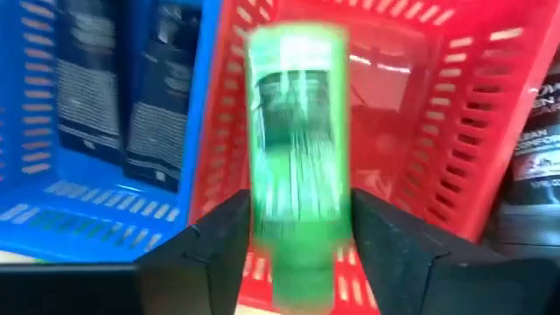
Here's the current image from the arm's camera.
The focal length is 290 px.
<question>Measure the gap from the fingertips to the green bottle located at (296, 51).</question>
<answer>5.6 centimetres.</answer>
